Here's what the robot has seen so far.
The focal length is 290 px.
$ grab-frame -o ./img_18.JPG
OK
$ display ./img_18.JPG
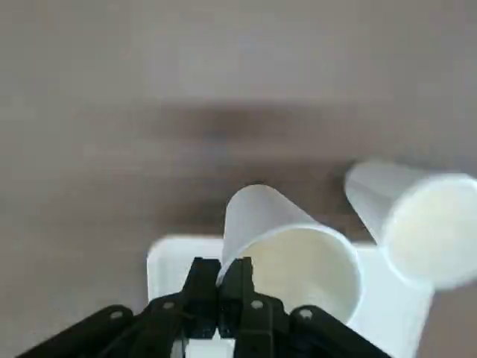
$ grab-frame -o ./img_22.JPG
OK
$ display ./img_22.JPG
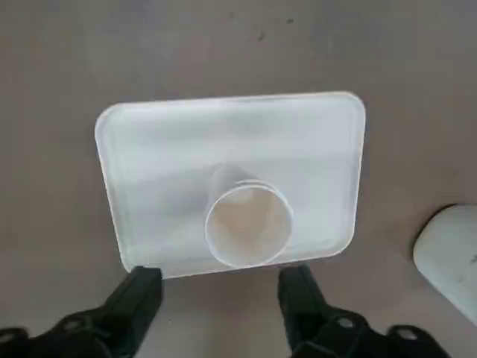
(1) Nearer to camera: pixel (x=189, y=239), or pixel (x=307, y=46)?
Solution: pixel (x=307, y=46)
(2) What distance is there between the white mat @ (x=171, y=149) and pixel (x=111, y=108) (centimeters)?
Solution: 7.4 cm
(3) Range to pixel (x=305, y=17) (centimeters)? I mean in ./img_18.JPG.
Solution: 24.0 cm
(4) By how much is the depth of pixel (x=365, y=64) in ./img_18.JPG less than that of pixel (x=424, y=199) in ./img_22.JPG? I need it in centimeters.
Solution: 15.3 cm
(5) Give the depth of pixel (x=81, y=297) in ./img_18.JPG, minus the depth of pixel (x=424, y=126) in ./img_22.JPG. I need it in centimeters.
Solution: -5.5 cm
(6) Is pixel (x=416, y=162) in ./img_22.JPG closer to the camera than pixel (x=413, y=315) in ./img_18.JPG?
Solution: no
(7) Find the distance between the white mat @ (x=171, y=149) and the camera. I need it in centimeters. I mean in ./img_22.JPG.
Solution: 32.4 cm
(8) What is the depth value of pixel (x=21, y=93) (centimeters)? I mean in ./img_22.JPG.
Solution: 28.5 cm
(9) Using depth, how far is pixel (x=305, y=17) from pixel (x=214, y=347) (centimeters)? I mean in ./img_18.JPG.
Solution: 35.3 cm
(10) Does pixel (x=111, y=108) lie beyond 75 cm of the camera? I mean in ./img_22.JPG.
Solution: no
